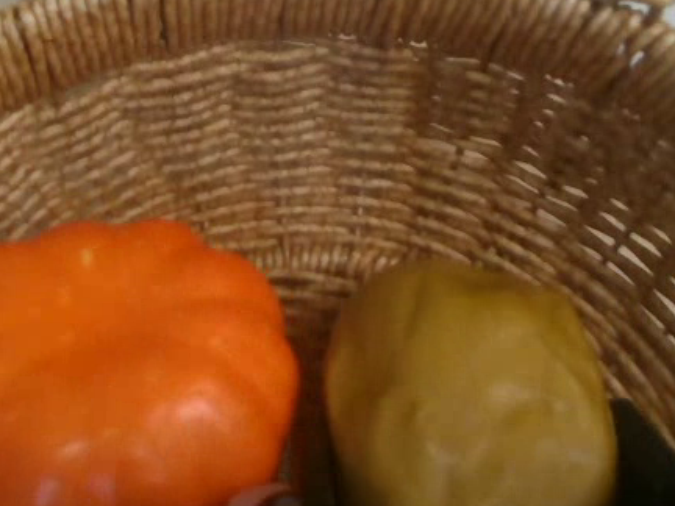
In camera coordinates, the surface at (x=142, y=160) has a depth of 22 centimetres.
Out of the surface at (x=324, y=96) and the surface at (x=61, y=489), the one further from the camera is the surface at (x=324, y=96).
The surface at (x=171, y=174) lies at roughly 23 centimetres from the camera.
The depth at the surface at (x=272, y=75) is 22 centimetres.
From where the picture was taken, the surface at (x=385, y=241) is about 24 centimetres away.
In this image, the depth of the surface at (x=153, y=439) is roughly 15 centimetres.
